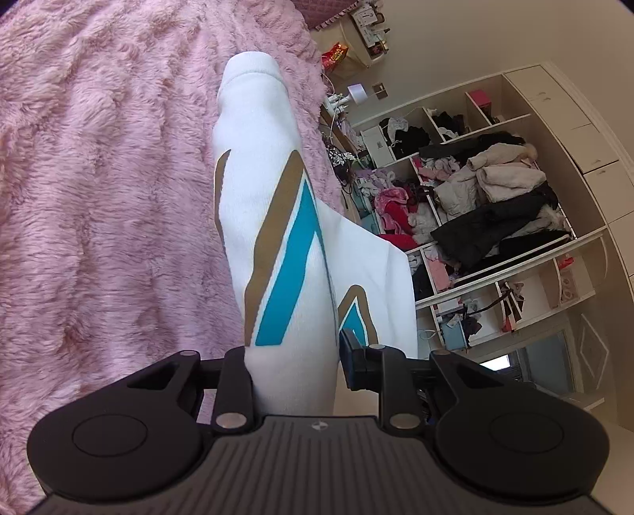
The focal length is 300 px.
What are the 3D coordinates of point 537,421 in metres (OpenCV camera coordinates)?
(0.052, 0.037, 0.048)

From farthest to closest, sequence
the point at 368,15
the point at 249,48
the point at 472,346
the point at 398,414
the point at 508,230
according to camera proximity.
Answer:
the point at 472,346, the point at 508,230, the point at 368,15, the point at 249,48, the point at 398,414

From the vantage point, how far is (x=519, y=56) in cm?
171.6

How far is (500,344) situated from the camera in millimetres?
2287

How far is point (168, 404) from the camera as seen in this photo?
6.1cm

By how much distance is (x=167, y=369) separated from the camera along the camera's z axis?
0.271 ft

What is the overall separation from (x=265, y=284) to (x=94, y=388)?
0.474 ft

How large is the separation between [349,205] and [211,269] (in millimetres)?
964

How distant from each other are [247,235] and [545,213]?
2204 millimetres

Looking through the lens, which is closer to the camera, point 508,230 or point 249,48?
point 249,48

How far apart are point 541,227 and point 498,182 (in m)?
0.438

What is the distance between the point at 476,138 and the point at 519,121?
0.497m

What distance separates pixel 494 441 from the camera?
0.046 meters

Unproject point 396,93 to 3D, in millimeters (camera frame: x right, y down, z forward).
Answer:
(665, -1460, 2178)

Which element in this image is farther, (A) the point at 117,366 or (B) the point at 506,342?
(B) the point at 506,342

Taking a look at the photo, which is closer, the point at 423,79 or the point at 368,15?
the point at 368,15

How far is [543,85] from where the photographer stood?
170.2cm

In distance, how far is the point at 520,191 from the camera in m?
1.690

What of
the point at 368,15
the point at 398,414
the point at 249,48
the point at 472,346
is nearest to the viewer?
the point at 398,414

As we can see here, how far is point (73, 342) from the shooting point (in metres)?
0.130

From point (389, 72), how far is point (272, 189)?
2.458 m

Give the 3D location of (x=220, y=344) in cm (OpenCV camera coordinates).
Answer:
(-9.1, 7.4, 25.7)

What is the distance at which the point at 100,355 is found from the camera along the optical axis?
0.147m
